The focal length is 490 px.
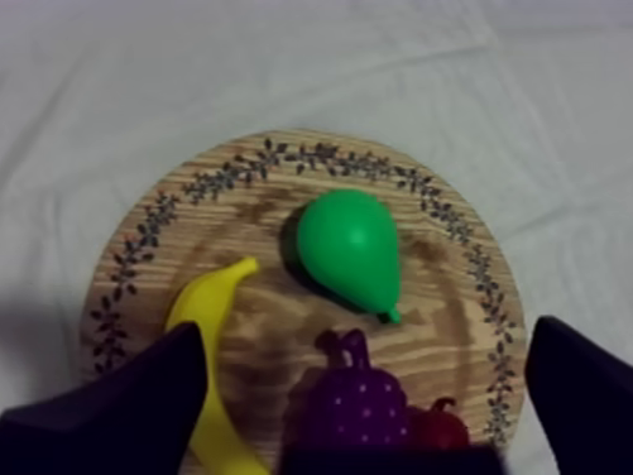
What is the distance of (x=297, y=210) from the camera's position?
1.154ft

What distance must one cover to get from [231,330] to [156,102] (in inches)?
7.12

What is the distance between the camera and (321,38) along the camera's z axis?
40.0 cm

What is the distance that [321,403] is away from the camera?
0.288m

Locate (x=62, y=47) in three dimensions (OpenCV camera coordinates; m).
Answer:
(-0.214, -0.157, 0.346)

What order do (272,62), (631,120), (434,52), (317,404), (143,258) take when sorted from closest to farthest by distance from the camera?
(317,404) → (143,258) → (272,62) → (434,52) → (631,120)

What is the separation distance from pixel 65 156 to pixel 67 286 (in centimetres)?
9.7

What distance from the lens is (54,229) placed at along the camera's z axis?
0.313 m

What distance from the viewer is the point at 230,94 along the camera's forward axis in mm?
368

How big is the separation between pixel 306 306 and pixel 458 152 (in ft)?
0.608

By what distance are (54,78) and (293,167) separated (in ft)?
0.692

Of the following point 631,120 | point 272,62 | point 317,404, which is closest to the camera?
point 317,404

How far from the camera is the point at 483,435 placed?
1.088 feet

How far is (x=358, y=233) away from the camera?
297mm

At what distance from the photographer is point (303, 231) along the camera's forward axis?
309 millimetres

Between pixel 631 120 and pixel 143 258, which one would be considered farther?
pixel 631 120

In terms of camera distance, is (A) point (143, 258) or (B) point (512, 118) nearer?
(A) point (143, 258)

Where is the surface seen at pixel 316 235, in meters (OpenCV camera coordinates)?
(0.000, -0.001, 0.302)

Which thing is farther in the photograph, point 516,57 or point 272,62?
point 516,57

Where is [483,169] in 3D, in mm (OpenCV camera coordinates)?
(143, -59, 401)

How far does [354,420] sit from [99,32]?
35.7cm

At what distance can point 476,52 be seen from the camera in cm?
43.7

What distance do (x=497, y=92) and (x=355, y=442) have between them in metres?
0.338
